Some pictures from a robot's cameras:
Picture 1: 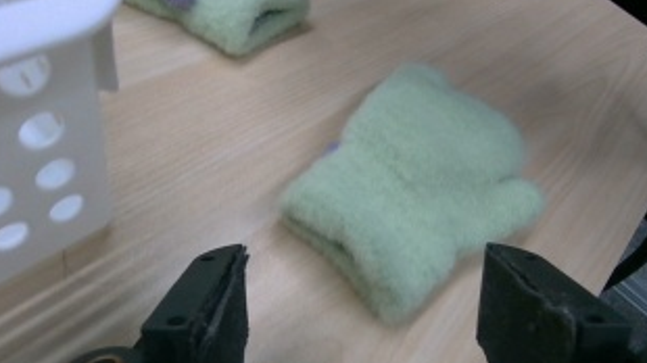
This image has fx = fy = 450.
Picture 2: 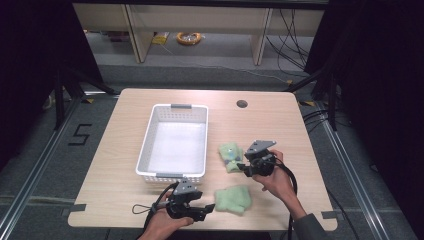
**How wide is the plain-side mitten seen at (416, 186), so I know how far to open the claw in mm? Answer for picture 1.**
70 millimeters

